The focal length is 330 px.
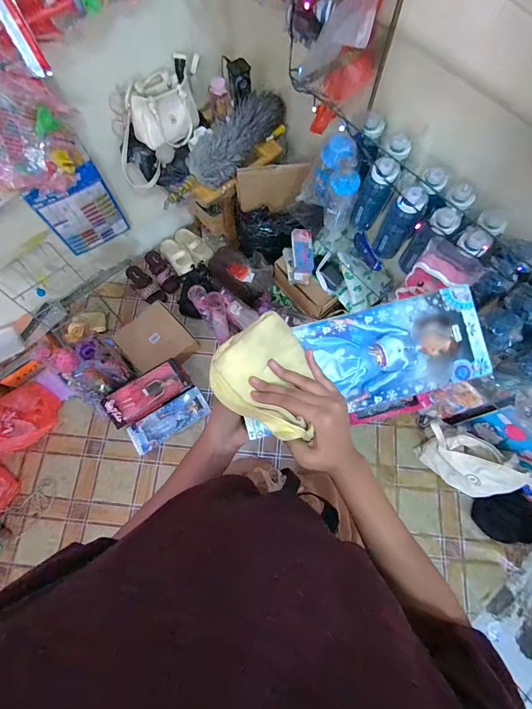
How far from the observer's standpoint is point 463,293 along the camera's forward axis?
0.43 meters

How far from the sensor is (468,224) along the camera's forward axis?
751 millimetres

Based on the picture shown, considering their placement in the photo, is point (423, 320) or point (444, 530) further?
point (444, 530)

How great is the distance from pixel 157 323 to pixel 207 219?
0.51m

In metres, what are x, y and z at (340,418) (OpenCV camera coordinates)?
(0.083, 0.072, 0.370)

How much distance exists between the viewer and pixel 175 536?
13.27 inches

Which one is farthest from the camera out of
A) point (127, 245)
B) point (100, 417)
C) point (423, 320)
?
point (127, 245)

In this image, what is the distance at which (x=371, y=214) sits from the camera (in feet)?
3.12

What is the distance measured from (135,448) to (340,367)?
3.800ft

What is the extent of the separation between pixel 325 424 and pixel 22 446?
144.5 centimetres

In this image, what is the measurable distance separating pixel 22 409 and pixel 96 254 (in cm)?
75.1

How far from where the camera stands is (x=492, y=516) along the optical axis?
123.3 cm

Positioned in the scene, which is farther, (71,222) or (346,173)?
(71,222)

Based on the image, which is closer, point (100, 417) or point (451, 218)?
point (451, 218)

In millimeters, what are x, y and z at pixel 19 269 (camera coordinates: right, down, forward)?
(-898, -311, 1204)

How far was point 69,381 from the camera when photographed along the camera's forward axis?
53.80 inches

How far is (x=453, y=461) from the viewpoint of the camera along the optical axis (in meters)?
1.18

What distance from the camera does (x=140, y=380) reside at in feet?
4.37

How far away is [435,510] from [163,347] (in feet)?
4.33

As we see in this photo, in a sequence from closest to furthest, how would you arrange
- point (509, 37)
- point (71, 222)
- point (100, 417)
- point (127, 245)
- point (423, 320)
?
point (423, 320) → point (509, 37) → point (71, 222) → point (100, 417) → point (127, 245)

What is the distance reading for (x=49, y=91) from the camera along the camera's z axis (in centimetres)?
86.3

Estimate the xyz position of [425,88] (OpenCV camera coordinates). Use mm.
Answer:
(370, -617, 768)

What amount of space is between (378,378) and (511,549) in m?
1.29
